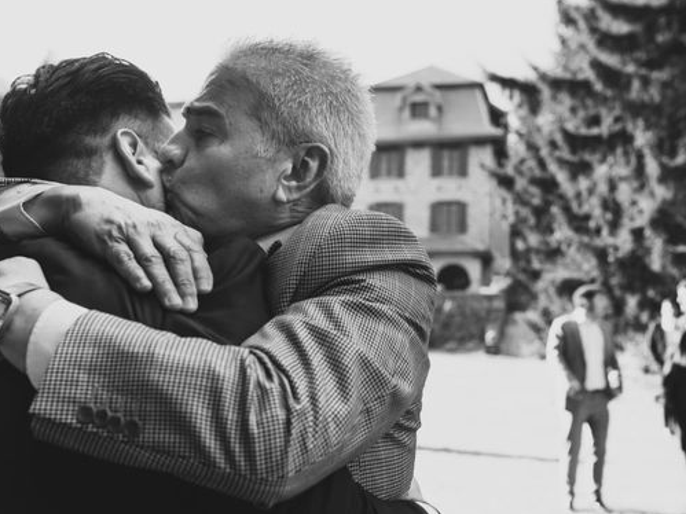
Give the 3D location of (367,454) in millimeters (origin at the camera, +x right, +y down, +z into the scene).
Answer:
(45, 356, 1525)

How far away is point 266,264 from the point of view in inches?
61.1

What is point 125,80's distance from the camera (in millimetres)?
1682

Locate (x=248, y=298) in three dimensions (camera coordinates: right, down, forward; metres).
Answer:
(-0.16, 0.07, 1.40)

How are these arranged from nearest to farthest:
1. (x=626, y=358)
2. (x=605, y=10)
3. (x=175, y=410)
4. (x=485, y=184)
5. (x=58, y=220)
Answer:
1. (x=175, y=410)
2. (x=58, y=220)
3. (x=605, y=10)
4. (x=626, y=358)
5. (x=485, y=184)

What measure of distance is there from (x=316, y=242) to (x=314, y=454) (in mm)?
426

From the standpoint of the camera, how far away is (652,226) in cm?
2066

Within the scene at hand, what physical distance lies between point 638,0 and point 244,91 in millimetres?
22381

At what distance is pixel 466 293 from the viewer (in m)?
38.7

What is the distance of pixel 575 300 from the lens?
8.85m

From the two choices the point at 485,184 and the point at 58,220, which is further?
the point at 485,184

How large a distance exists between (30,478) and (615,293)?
22.8 m

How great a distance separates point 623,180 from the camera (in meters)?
22.6

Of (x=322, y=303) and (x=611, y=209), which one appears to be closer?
(x=322, y=303)

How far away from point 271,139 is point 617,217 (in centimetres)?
2324

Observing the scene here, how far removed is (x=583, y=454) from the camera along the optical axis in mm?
11730

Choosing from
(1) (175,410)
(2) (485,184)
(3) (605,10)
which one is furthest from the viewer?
(2) (485,184)

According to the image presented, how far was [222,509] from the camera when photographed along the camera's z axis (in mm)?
1271

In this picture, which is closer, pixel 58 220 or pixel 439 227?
pixel 58 220

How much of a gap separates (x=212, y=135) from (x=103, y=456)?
2.53 ft

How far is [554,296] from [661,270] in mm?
6381

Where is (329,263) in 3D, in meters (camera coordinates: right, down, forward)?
(-0.02, 0.01, 1.45)

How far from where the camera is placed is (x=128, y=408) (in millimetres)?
1170
